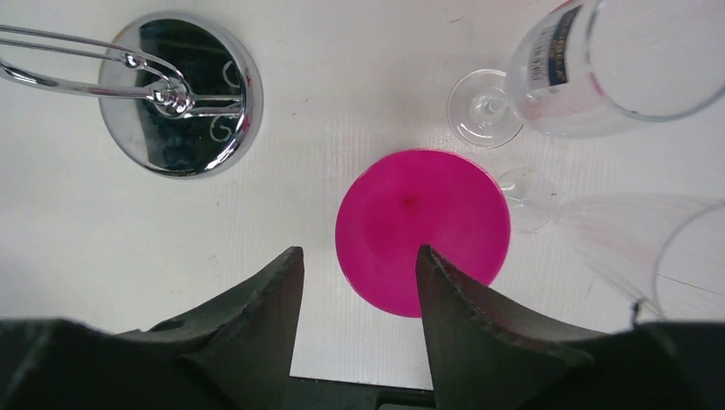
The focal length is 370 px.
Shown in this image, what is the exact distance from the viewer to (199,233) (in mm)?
359

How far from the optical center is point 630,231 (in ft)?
1.065

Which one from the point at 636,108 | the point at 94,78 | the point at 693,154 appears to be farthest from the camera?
the point at 94,78

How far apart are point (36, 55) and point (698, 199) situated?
61.6cm

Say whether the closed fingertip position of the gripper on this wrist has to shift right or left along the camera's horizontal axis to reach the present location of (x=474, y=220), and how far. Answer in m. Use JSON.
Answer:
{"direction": "right", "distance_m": 0.053}

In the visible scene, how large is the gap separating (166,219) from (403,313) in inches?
11.10

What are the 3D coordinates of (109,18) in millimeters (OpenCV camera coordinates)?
(-233, -175, 335)

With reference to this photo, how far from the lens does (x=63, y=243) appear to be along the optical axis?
0.373 m

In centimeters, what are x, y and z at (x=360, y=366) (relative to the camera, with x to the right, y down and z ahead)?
(-0.3, 15.8, 36.6)

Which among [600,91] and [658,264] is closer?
[600,91]

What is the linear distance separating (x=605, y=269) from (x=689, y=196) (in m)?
0.092

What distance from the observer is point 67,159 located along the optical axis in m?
0.359

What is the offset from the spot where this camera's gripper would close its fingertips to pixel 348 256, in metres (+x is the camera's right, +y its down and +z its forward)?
(-0.006, 0.005, 0.028)

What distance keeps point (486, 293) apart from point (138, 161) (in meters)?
0.343

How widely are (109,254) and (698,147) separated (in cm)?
55.4

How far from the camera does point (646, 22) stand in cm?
11.0

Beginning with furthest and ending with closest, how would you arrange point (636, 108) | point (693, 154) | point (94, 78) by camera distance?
point (94, 78), point (693, 154), point (636, 108)

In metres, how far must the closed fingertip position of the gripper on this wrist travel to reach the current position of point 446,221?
0.049

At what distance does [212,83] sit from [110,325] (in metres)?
0.274

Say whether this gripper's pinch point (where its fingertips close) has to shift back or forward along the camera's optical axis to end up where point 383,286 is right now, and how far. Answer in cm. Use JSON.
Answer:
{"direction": "forward", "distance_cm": 2.9}

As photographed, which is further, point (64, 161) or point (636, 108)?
point (64, 161)

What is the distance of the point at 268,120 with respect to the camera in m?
0.338

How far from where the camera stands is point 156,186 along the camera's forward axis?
35.6 centimetres

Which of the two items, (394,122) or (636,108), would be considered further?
(394,122)

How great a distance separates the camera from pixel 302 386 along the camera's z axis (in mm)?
374

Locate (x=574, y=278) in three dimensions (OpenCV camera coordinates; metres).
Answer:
(0.193, 0.065, 0.335)

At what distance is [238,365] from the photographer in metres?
0.069
